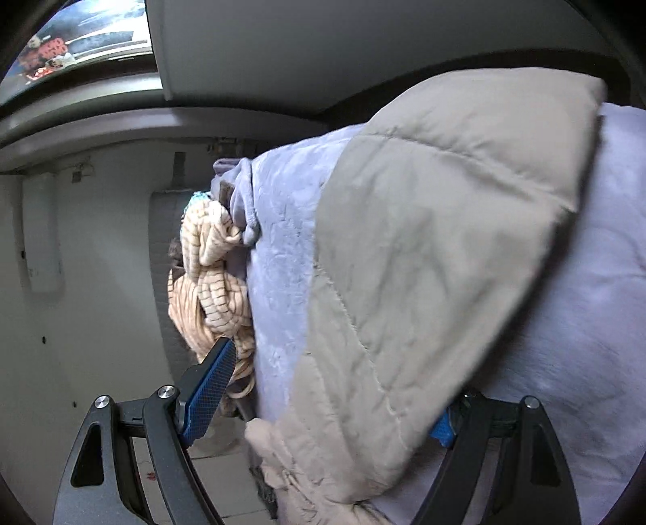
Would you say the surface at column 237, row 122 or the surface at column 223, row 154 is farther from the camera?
The surface at column 223, row 154 is the farther one.
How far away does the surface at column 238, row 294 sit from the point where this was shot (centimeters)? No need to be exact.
About 58 centimetres from the camera.
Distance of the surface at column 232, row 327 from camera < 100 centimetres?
Yes.
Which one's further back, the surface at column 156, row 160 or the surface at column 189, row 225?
Probably the surface at column 156, row 160.
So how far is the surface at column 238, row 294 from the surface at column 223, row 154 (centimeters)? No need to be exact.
Somewhere around 130 centimetres.
